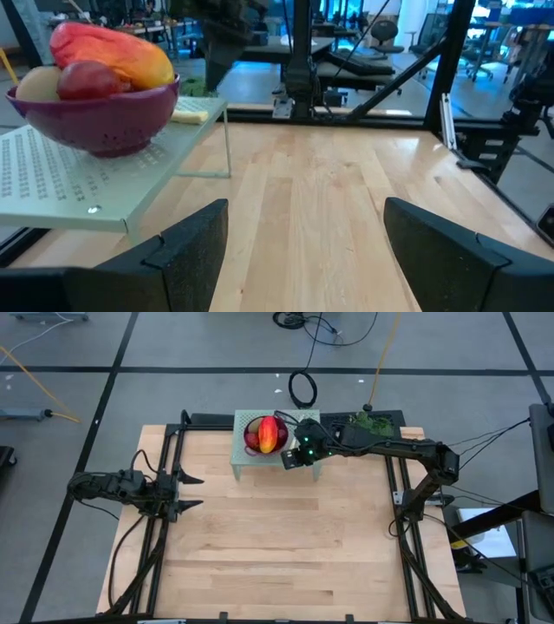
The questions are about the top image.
What's the sideways correction so the jaws line up with the purple bowl located at [95, 130]? [metres] -> left 0.163 metres
Find the offset of the fruit located at [113, 52] from the fingertip point, expressed in the gripper frame. [metres] -> left 0.157 metres, then up 0.060 metres, then forward 0.165 metres
Range to the purple bowl located at [95, 130]? [metres] -> 0.231 metres
